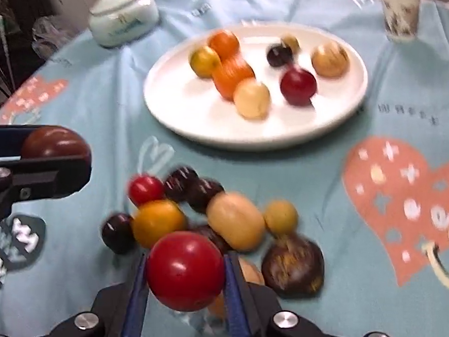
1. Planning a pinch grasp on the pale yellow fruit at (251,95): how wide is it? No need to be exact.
37 millimetres
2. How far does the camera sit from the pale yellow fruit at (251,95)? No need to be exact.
290 millimetres
